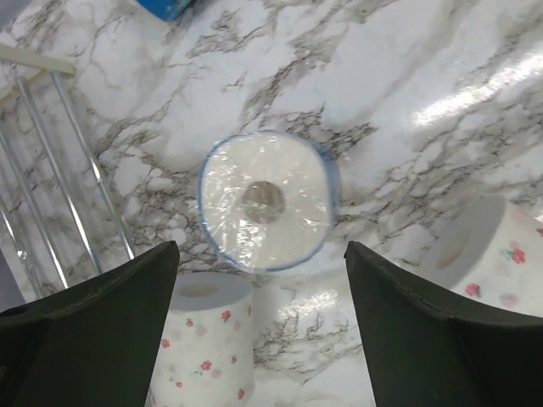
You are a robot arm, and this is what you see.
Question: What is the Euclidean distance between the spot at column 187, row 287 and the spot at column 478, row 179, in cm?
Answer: Just about 30.5 centimeters.

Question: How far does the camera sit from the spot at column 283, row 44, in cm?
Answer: Approximately 33.6 centimeters.

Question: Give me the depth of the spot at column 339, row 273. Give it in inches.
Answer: Its depth is about 14.0 inches.

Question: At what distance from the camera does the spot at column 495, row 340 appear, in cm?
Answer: 5.0 centimeters or so.

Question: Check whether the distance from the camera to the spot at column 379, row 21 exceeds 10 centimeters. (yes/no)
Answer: yes

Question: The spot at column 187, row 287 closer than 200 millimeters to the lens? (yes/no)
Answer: no

